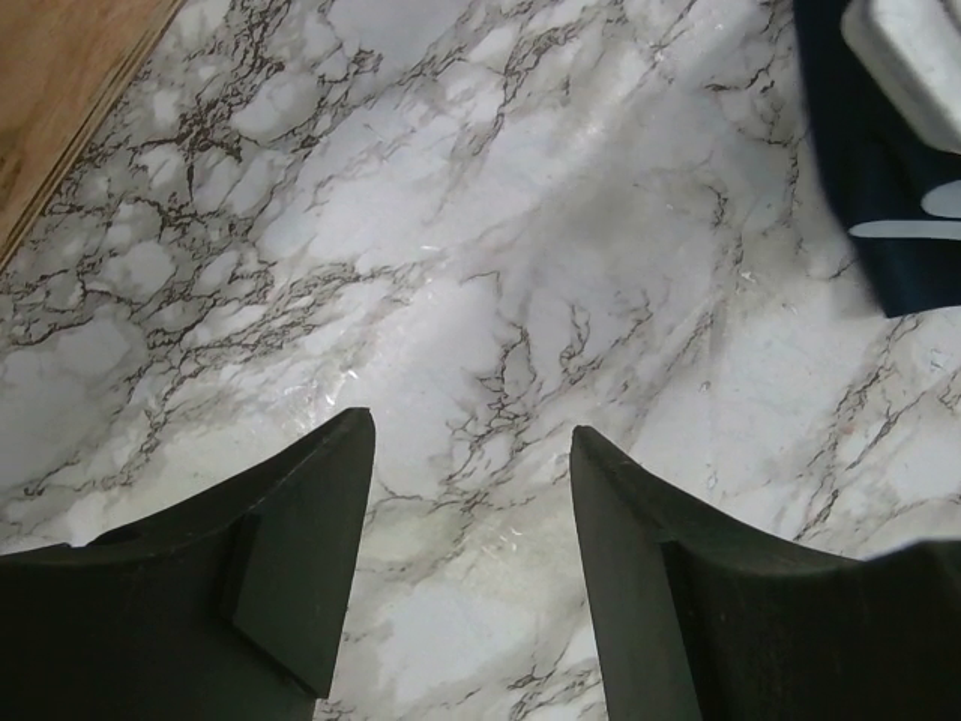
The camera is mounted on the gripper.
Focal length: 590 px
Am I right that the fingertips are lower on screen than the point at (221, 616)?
No.

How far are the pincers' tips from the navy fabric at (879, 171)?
~20.3 cm.

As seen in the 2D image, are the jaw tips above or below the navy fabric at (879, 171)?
Below.

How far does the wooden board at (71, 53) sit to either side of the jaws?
16.2 cm to the left.

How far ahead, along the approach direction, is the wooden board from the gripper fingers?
~16.9 cm.

